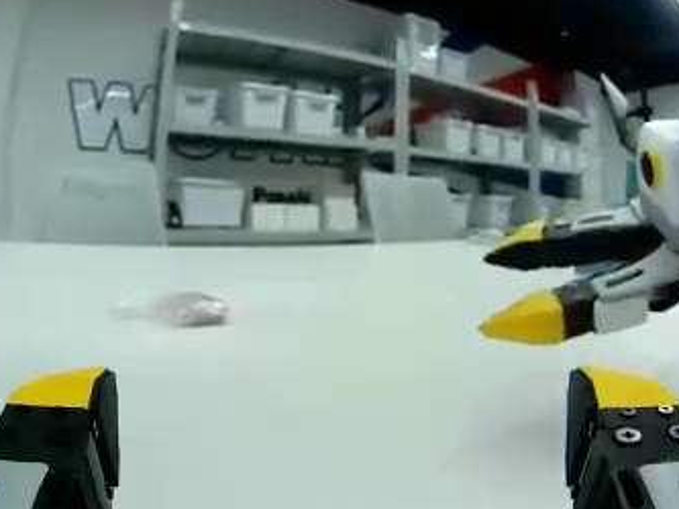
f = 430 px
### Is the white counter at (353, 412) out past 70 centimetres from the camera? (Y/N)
N

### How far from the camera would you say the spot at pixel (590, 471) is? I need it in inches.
3 inches

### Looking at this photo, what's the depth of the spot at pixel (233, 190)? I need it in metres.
2.71 metres

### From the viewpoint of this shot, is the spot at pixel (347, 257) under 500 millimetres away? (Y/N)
N

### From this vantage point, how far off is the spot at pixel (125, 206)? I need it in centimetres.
136 centimetres

